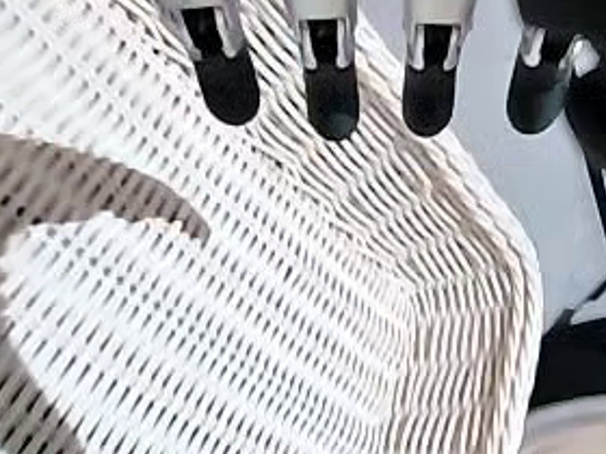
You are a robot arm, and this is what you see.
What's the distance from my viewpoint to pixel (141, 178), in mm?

252 mm

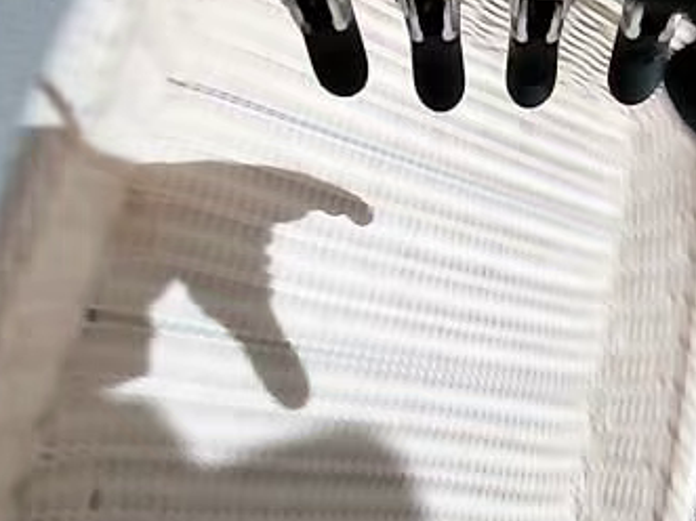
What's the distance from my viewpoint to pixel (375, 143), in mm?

304 mm

